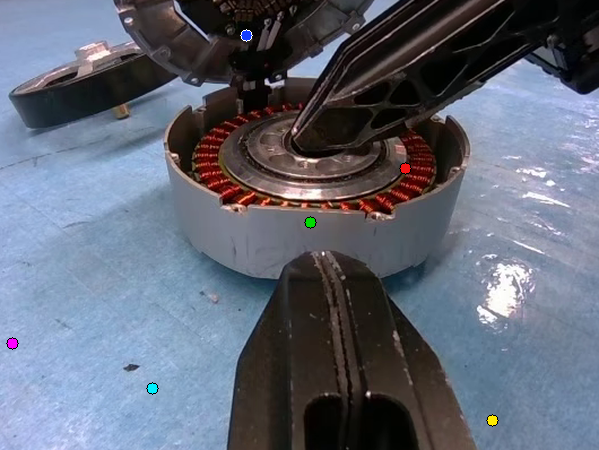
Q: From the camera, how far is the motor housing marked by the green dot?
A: 4.4 in.
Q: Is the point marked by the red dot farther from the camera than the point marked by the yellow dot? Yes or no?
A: Yes.
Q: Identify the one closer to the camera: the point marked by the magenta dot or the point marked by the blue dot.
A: The point marked by the magenta dot.
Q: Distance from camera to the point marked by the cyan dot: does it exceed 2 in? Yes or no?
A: Yes.
